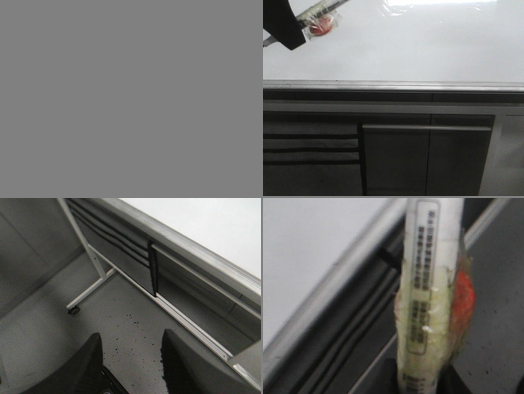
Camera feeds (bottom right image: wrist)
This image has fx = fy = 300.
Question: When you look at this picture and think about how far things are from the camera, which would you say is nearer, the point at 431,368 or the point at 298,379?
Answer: The point at 431,368

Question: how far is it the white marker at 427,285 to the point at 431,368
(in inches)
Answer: 1.1 in

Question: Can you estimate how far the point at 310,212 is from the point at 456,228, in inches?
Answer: 6.7 in

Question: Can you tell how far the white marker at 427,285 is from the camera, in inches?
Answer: 3.1 in

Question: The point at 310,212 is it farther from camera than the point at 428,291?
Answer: Yep

